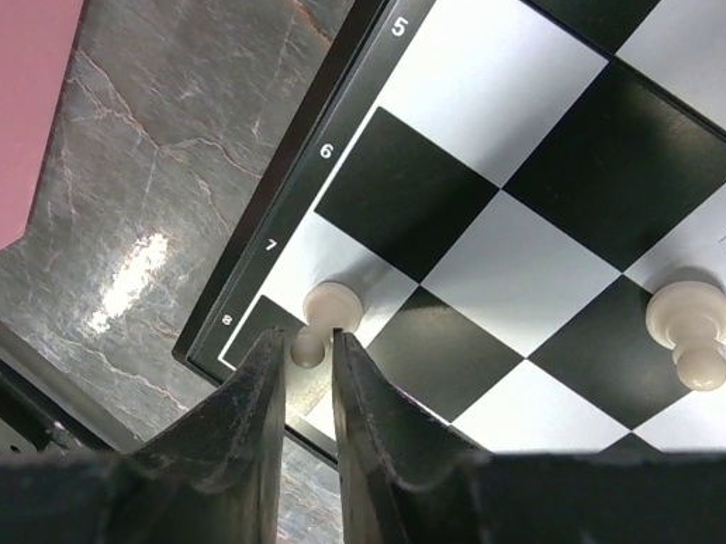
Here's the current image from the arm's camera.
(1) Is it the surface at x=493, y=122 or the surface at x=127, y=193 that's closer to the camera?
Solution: The surface at x=493, y=122
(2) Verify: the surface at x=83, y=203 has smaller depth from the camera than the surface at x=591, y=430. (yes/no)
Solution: No
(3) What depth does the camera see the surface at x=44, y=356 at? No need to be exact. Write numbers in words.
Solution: Twenty-four centimetres
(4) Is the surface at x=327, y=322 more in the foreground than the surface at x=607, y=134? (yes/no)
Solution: No
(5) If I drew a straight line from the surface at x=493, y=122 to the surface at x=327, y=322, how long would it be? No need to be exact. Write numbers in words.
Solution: Six centimetres
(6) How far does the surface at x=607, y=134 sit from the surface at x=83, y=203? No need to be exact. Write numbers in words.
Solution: Fifteen centimetres
